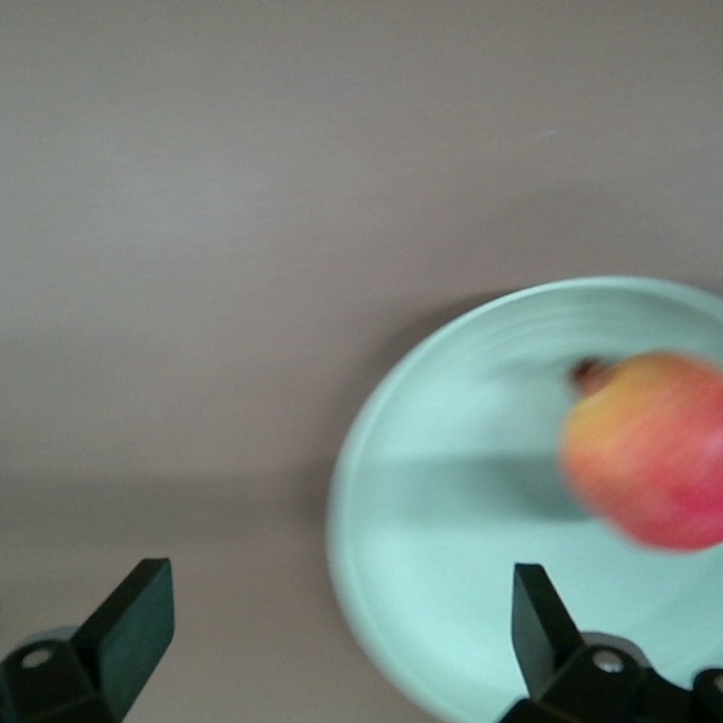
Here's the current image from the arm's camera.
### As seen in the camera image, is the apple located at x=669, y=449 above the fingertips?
yes

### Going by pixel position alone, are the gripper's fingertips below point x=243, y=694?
no

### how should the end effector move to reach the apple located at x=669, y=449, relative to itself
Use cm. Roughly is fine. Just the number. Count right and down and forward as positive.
11, -2, 5

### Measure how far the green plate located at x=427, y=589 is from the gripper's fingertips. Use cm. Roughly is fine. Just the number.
13

